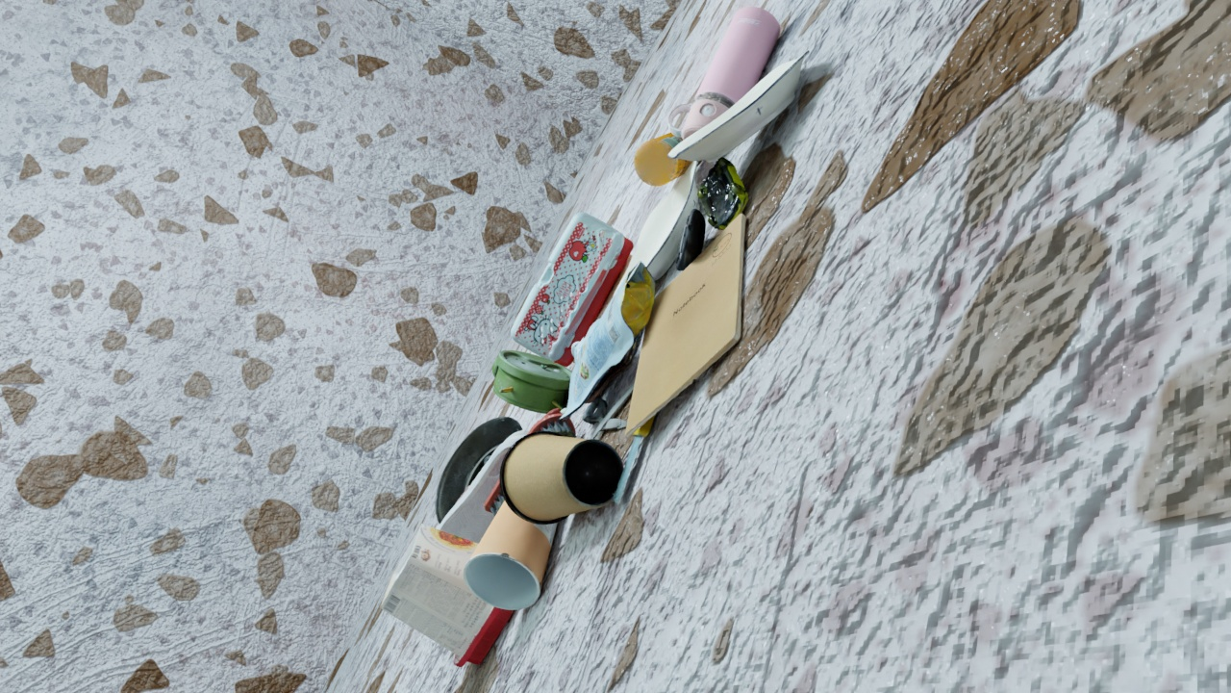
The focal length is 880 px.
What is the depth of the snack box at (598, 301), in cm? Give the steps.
Edge pixels: (632, 244), (573, 347)
Actual span ≈ 16.8 cm
Apparent span = √((632 - 573)² + (347 - 244)²) = 119 px
Distance = focal length · actual span / apparent span = 880 · 16.8 / 119 = 124.2 cm
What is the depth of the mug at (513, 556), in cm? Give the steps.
Edge pixels: (537, 525), (489, 604)
Actual span ≈ 9.5 cm
Apparent span = √((537 - 489)² + (604 - 525)²) = 92 px
Distance = focal length · actual span / apparent span = 880 · 9.5 / 92 = 90.9 cm
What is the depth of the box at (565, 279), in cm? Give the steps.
Edge pixels: (608, 225), (535, 353)
Actual span ≈ 20.4 cm
Apparent span = √((608 - 535)² + (353 - 225)²) = 147 px
Distance = focal length · actual span / apparent span = 880 · 20.4 / 147 = 122.1 cm
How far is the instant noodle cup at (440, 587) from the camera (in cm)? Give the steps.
Edge pixels: (403, 557), (503, 628)
Actual span ≈ 13.4 cm
Apparent span = √((503 - 403)² + (628 - 557)²) = 123 px
Distance = focal length · actual span / apparent span = 880 · 13.4 / 123 = 95.9 cm
